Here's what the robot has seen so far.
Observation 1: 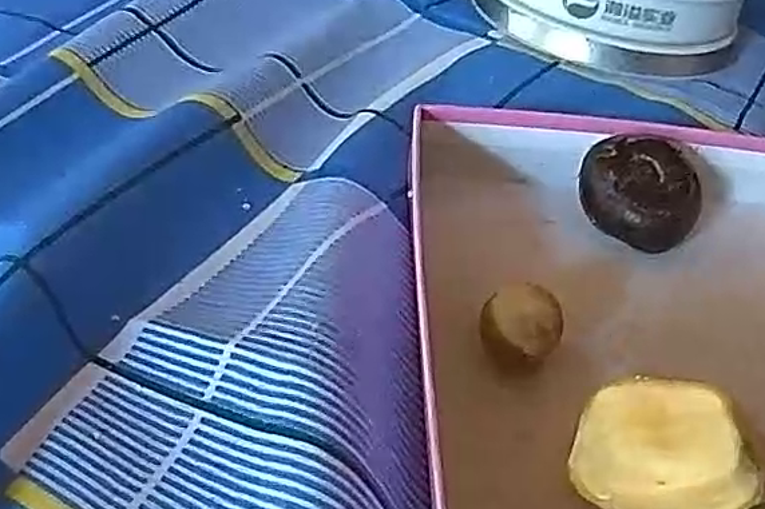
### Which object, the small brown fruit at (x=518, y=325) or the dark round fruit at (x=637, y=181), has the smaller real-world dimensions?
the small brown fruit

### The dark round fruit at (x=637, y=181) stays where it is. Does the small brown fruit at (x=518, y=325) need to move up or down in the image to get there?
up

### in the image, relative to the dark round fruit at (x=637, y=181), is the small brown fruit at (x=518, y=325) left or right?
left

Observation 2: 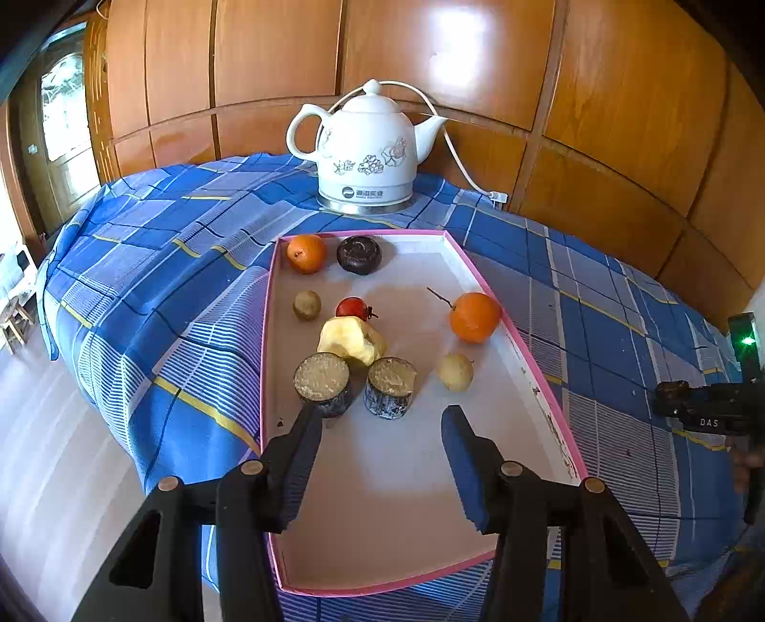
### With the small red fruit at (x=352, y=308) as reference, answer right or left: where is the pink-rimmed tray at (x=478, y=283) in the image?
right

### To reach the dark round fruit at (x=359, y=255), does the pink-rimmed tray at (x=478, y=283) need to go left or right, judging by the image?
left

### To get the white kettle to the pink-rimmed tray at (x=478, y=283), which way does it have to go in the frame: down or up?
down

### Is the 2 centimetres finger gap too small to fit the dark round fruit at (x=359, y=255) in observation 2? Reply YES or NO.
YES

